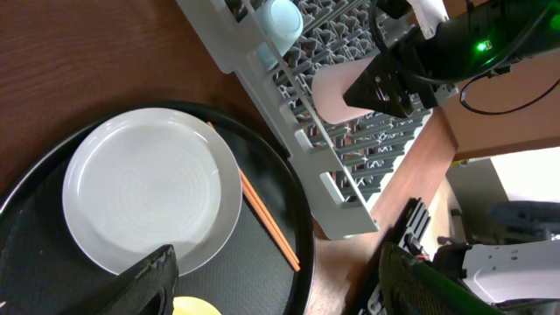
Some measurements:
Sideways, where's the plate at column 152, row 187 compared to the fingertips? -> left: 5.7 inches
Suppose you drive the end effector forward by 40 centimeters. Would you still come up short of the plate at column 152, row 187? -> no
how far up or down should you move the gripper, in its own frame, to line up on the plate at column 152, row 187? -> down: 3.9 inches
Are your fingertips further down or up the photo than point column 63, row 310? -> up
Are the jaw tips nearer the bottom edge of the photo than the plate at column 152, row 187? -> yes
